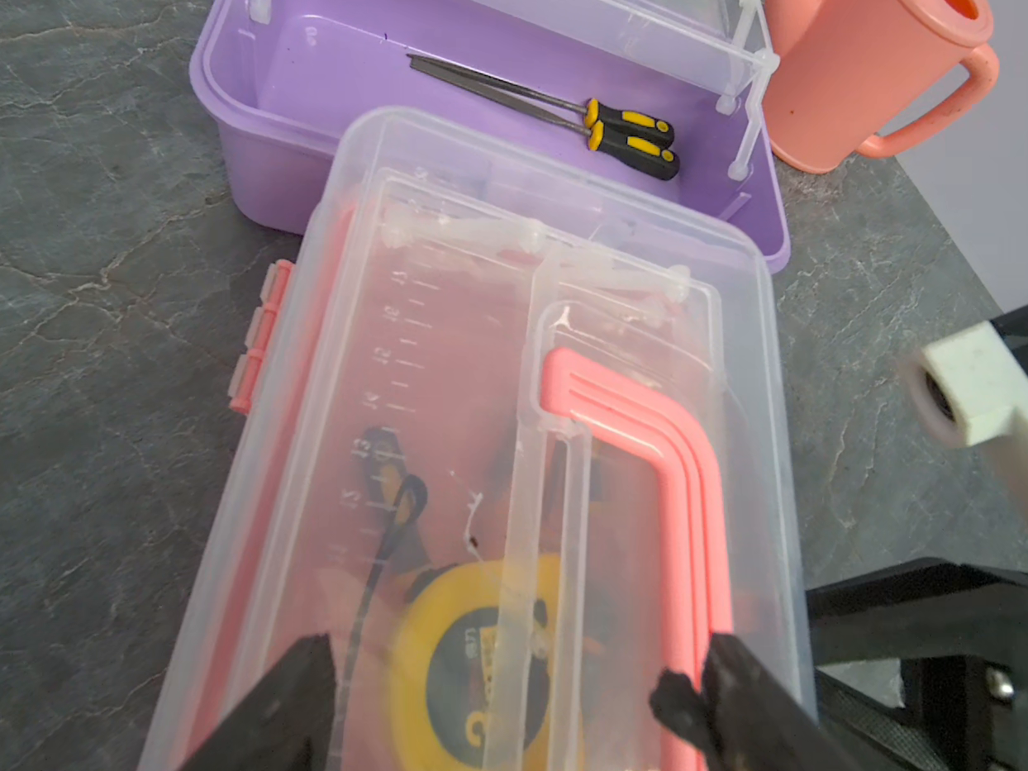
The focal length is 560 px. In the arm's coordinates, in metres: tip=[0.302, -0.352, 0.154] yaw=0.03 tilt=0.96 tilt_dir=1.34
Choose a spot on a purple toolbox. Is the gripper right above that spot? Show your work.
Purple toolbox: pixel (289, 78)
Spot straight below the gripper: (376, 651)
Gap right in the image ≈ -0.071 m
Gap up in the image ≈ 0.259 m
Image right, in the arm's axes = (cos(yaw), sin(yaw)) = (cos(0.03), sin(0.03)) = (1.000, 0.030)
Image up, in the arm's axes = (-sin(yaw), cos(yaw)) = (-0.030, 1.000)
Move = gap right · image right + gap up · image up = -0.071 · (1.000, 0.030) + 0.259 · (-0.030, 1.000) = (-0.079, 0.257) m
Target = tip + move = (0.302, -0.352) + (-0.079, 0.257) = (0.223, -0.095) m
Length of the move = √((-0.079)² + 0.257²) = 0.269 m
Lined up (within 0.02 m)? 0.269 ≥ 0.02, so no
